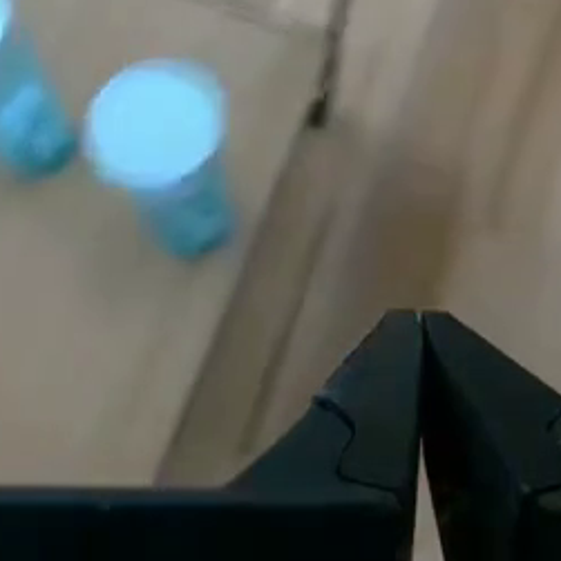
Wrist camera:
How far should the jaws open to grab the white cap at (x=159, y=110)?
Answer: ~2.7 centimetres
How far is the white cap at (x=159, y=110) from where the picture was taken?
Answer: ~14.1 centimetres
